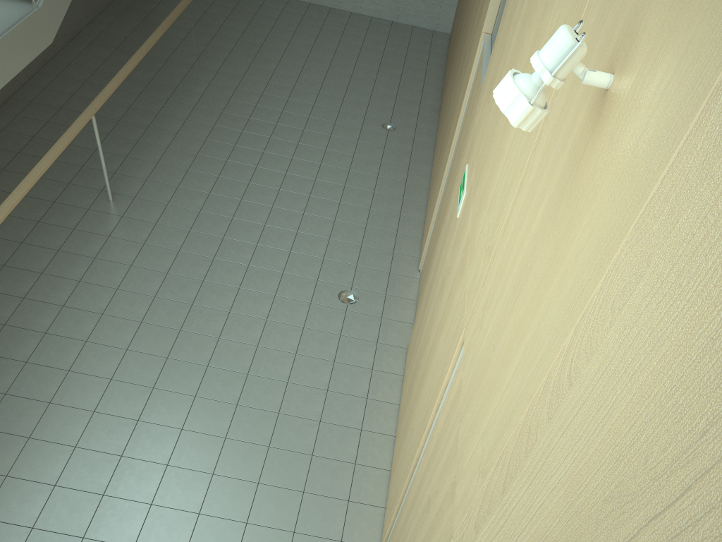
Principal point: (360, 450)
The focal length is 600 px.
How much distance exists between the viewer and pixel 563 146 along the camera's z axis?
146cm

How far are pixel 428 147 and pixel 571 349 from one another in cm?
699

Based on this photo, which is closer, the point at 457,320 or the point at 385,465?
the point at 457,320

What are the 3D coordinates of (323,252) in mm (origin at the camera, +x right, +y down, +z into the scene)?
(-357, -1909, 5776)

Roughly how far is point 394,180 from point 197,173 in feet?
6.97

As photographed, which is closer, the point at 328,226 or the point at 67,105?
the point at 328,226

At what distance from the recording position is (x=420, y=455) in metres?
3.10

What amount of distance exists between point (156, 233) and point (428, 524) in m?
4.45

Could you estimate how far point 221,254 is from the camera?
5.55 metres

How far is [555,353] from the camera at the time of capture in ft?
3.97

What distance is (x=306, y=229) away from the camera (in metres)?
5.95

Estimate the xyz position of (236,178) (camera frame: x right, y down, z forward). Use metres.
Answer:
(-1.30, -2.85, 6.28)

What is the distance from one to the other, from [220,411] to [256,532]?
3.46ft

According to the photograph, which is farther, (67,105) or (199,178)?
(67,105)

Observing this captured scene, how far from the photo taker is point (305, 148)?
680 cm

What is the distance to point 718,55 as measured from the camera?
0.79 meters

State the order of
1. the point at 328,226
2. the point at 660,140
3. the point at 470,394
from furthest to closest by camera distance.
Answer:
the point at 328,226 → the point at 470,394 → the point at 660,140

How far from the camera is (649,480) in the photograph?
749 millimetres

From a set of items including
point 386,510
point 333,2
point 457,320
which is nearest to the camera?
point 457,320

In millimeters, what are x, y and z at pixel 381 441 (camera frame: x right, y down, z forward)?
(153, -69, 4567)

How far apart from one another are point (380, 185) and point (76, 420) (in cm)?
418

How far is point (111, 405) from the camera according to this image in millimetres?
4411

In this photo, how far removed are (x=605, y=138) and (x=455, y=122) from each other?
4311 millimetres
